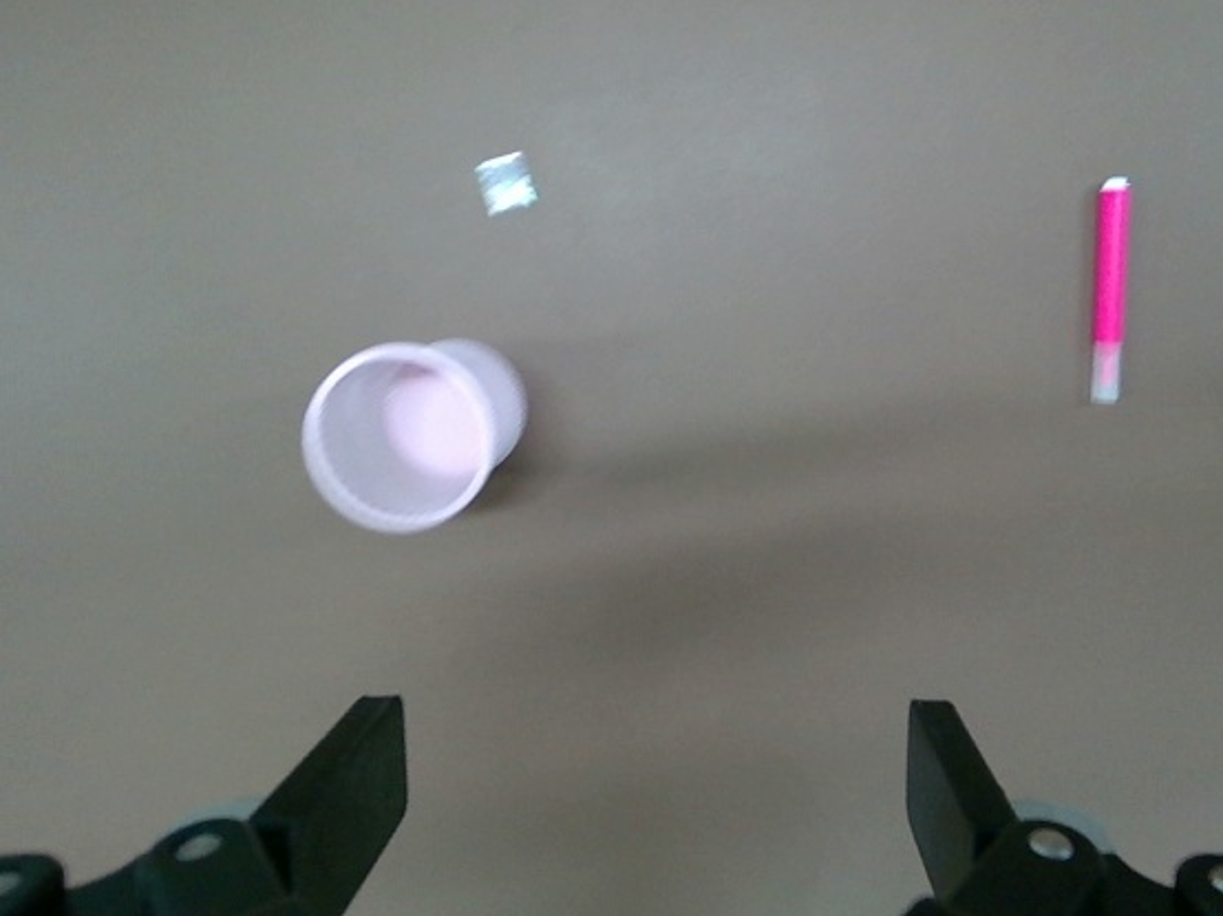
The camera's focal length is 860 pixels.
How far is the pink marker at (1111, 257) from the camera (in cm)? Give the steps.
Actual size ≈ 13.2 cm
Endpoints: (1105, 403), (1115, 178)
Size in the image = sqrt((1115 - 1105)^2 + (403 - 178)^2) = 225 px
Depth = focal length * actual size / size in the image = 860 * 13.2 / 225 = 50.5 cm
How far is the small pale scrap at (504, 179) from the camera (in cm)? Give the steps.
Actual size ≈ 3.1 cm
Endpoints: (497, 157), (514, 209)
Size in the image = sqrt((514 - 497)^2 + (209 - 157)^2) = 55 px
Depth = focal length * actual size / size in the image = 860 * 3.1 / 55 = 48.5 cm
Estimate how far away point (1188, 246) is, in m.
0.504
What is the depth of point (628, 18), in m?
0.473
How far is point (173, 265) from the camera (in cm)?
48.6
